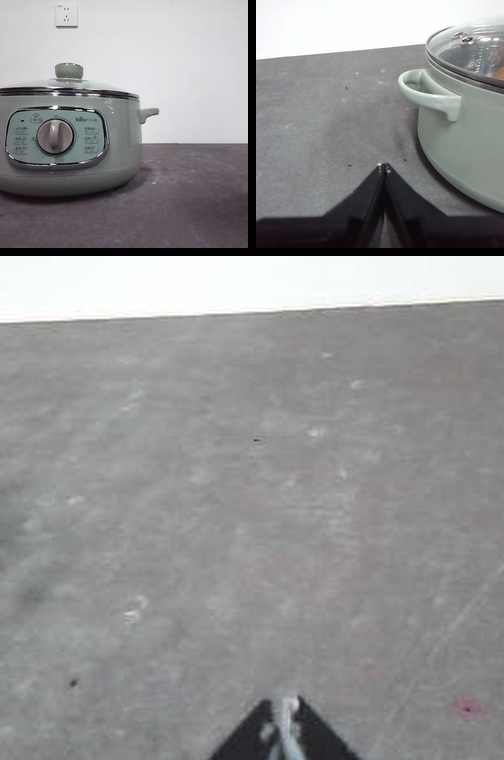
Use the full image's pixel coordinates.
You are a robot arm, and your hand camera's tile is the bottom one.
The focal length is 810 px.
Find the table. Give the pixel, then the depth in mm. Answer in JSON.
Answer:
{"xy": [413, 492], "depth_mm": 439}

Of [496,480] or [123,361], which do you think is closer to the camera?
[496,480]

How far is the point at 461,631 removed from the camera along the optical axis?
1.089ft

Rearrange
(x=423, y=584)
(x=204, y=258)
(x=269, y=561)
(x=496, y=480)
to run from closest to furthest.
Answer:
1. (x=423, y=584)
2. (x=269, y=561)
3. (x=496, y=480)
4. (x=204, y=258)

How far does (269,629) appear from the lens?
0.35 m

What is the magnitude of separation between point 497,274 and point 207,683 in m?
0.53

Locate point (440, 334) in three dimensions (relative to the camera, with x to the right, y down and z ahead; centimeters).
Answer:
(15.3, -14.1, 66.7)

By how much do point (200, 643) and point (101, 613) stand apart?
2.23 inches

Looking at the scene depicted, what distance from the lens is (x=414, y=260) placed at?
0.73 meters

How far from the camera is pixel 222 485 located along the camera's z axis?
18.73 inches

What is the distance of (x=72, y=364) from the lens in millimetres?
700

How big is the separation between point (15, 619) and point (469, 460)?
262mm

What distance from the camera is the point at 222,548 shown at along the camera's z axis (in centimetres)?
41.4

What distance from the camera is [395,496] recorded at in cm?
43.8

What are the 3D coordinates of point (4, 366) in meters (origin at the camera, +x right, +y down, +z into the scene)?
(-0.211, -0.120, 0.715)

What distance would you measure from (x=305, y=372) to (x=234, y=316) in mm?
178

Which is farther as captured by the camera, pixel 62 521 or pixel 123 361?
pixel 123 361

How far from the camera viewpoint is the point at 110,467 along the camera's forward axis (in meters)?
0.51
